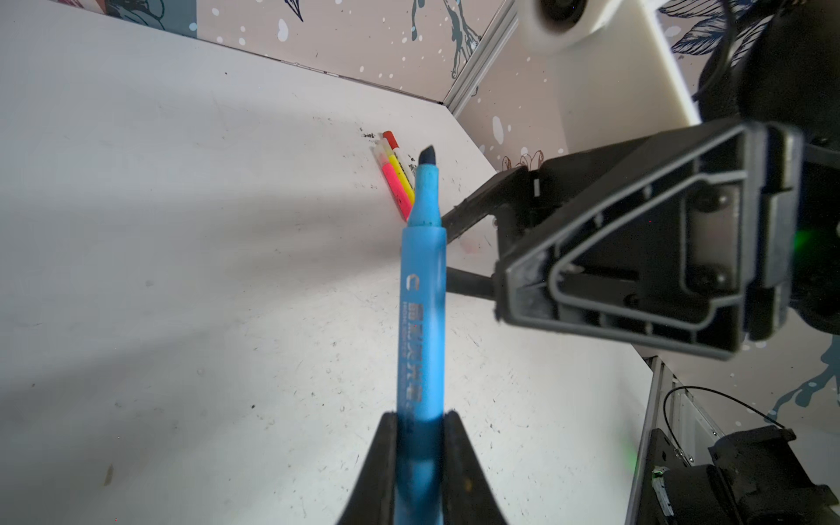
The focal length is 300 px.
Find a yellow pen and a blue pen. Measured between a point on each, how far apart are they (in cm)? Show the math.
Yellow pen: pixel (383, 143), depth ≈ 45.6 cm
Blue pen: pixel (424, 236), depth ≈ 9.2 cm
Gap in the image plane ≈ 16.6 cm
Depth gap = 45.6 - 9.2 = 36.4 cm
Straight-line distance = √(gap in the image plane² + depth gap²) = √(16.6² + 36.4²) = 40.0 cm
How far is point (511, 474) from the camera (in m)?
0.28
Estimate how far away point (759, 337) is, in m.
0.09
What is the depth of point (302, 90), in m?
0.44
